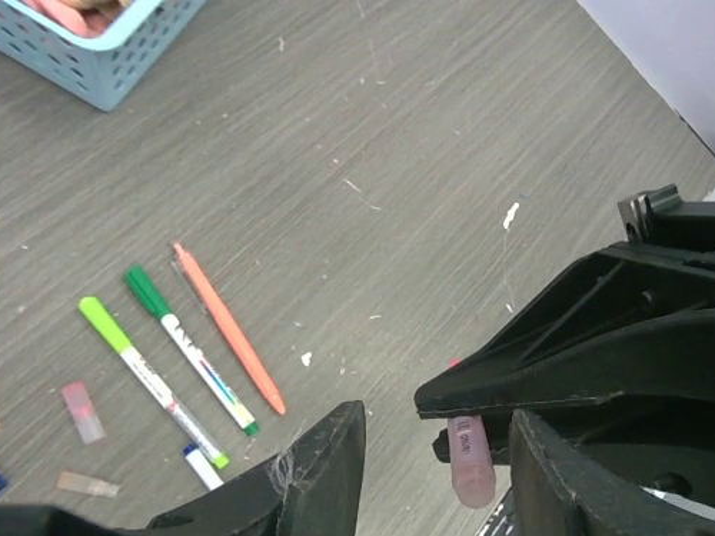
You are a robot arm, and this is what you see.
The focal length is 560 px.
Prompt: Which of the orange-red pen at [189, 265] or the pink pen at [469, 449] would come nearer the other if slid rightward in the camera's view?
Response: The orange-red pen

Prompt: Which of the small translucent pinkish pen cap at [75, 393] or the orange-red pen at [189, 265] would a wiper moving downward from the image's top border reach sooner?
Response: The orange-red pen

Prompt: If the pink pen at [469, 449] and the orange-red pen at [189, 265] were accidentally swapped, on which side of the orange-red pen at [189, 265] would the pink pen at [469, 449] then be, right or left?
Response: Left

Prompt: Would the test x < width / 2 evaluate to true for the small translucent pinkish pen cap at [75, 393]?
Response: Yes

Prompt: Would turning the camera to the right make the small translucent pinkish pen cap at [75, 393] drift toward the edge of the frame?
Response: Yes

Prompt: Is the claim 'the pink pen at [469, 449] is nearer the camera than the orange-red pen at [189, 265]' true?
Response: Yes

